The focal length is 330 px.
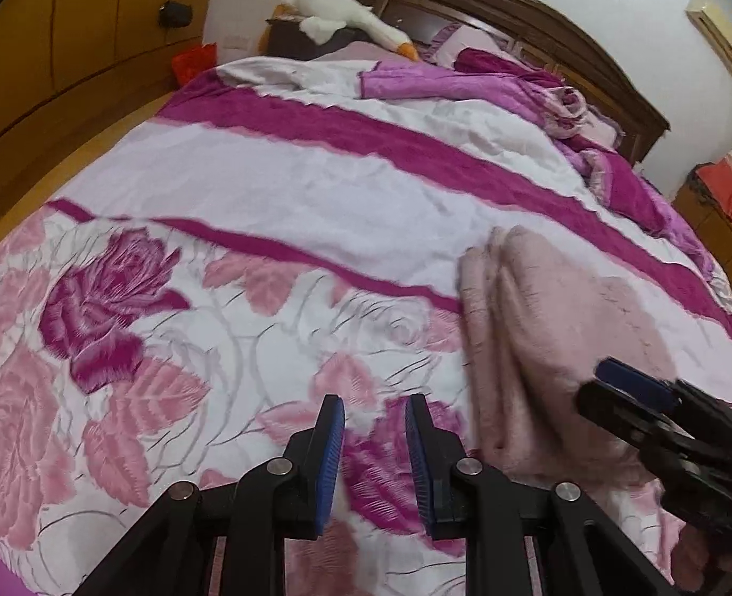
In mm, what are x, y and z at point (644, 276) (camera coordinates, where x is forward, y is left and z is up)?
(405, -468, 46)

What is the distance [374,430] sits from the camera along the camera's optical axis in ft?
0.549

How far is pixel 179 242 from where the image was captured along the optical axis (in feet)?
0.678

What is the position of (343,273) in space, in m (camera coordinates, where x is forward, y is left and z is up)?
(0.233, 0.016, 0.018)

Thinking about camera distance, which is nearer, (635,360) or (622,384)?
(622,384)

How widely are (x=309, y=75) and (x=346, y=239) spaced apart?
453 millimetres

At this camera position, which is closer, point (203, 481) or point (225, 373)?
point (203, 481)

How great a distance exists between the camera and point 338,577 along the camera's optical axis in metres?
0.112

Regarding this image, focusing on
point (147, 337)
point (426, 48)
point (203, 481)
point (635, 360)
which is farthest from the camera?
point (426, 48)

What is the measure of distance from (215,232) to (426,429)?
0.654 feet

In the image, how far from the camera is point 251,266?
0.698 feet

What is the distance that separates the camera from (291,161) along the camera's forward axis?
319mm

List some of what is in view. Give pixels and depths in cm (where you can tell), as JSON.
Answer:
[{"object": "quilted bedspread", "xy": [321, 186], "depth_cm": 29.7}, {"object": "dark wooden headboard", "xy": [509, 10]}, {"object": "plush goose", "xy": [343, 13]}, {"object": "crumpled purple blanket", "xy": [509, 85], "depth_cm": 53.9}]

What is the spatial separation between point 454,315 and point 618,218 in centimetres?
65.1

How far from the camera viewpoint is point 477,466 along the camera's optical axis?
7.3 centimetres

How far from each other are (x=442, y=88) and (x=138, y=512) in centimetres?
71.5

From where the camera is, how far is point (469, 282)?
0.253 meters

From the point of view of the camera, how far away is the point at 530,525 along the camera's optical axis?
2.22 inches
